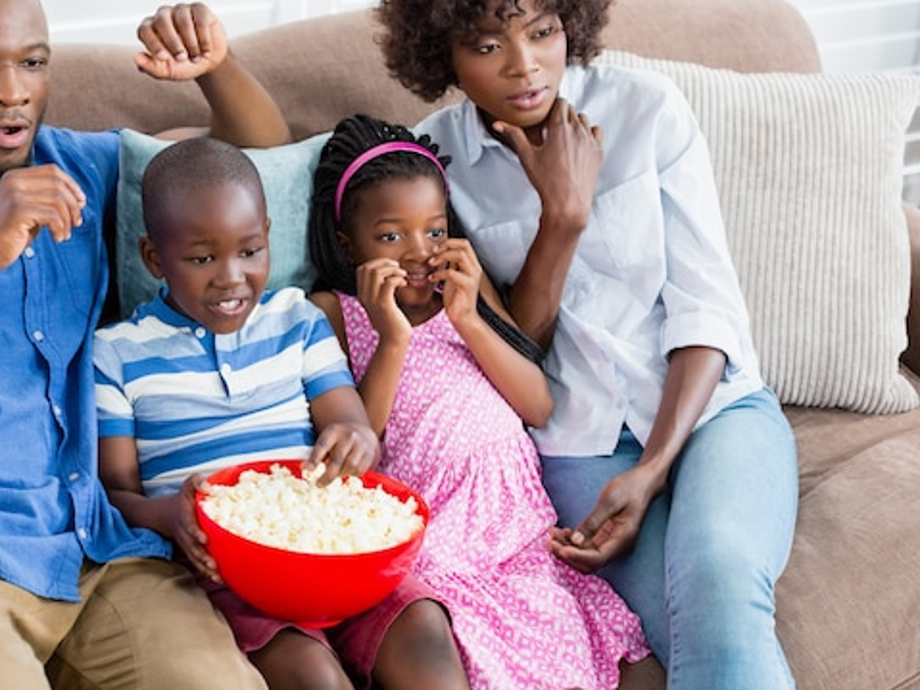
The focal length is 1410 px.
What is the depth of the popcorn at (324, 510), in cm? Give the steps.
Edges: (205, 493), (420, 532)
True span ≈ 24.1 cm
Apparent span = √((420 − 205)² + (532 − 493)²) = 219 px
Depth = focal length × true span ÷ apparent span = 1410 × 24.1 ÷ 219 = 155.2 cm
